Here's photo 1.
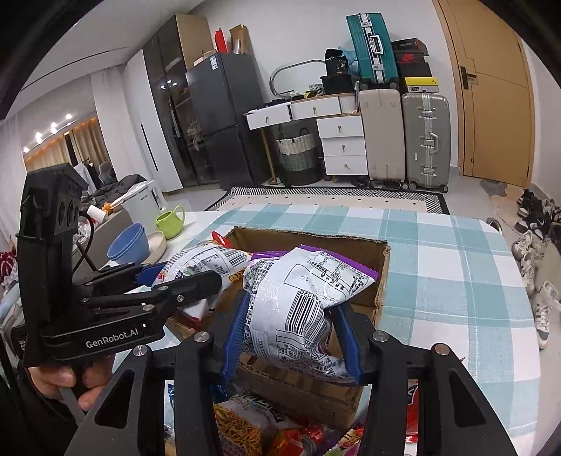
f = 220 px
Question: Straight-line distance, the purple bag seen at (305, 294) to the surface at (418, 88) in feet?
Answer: 7.3 ft

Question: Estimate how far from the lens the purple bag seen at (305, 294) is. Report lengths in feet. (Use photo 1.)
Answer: 0.3 ft

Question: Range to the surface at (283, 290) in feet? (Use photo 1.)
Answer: 0.3 ft

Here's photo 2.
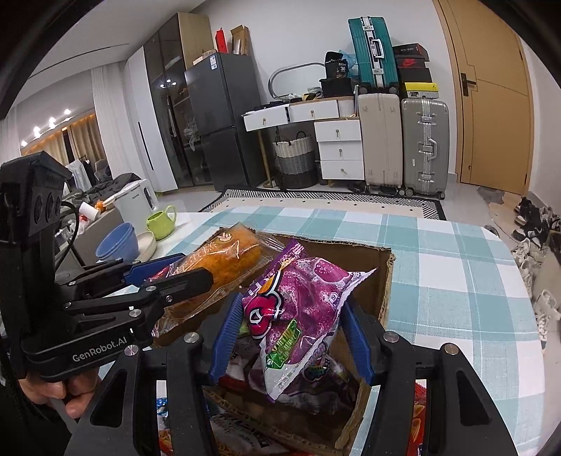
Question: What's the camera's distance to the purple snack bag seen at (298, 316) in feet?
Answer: 0.3 ft

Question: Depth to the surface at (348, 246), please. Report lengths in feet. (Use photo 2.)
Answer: 0.7 ft

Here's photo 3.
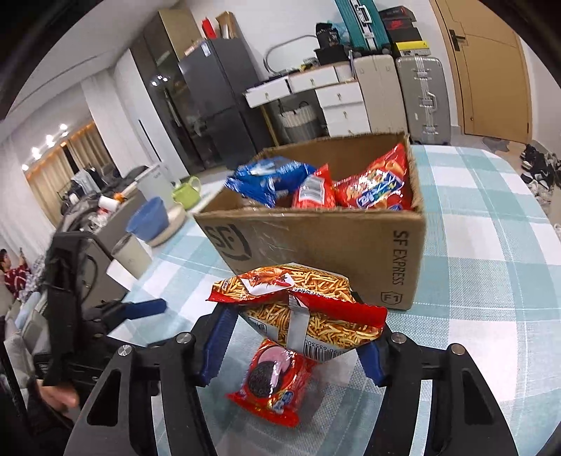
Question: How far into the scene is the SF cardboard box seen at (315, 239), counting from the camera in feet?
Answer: 0.5 ft

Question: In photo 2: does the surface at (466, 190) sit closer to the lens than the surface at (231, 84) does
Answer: Yes

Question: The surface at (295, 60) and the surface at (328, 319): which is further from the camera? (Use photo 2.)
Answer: The surface at (295, 60)

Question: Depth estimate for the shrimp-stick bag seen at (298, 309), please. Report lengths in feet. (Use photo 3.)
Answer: 0.3 ft

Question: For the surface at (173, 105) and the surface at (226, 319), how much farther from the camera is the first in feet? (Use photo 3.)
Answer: 8.1 ft

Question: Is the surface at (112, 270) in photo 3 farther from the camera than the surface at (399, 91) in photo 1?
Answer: No

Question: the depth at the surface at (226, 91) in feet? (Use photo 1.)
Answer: 6.6 ft

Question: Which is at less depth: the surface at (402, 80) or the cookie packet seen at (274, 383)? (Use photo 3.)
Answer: The cookie packet seen at (274, 383)

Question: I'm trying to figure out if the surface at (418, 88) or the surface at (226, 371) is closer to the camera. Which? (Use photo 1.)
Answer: The surface at (226, 371)

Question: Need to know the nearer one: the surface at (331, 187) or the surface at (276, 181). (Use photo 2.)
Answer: The surface at (331, 187)

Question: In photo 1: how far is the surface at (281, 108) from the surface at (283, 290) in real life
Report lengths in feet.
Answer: 7.6 ft

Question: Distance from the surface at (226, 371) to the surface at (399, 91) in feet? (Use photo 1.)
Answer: 7.4 ft

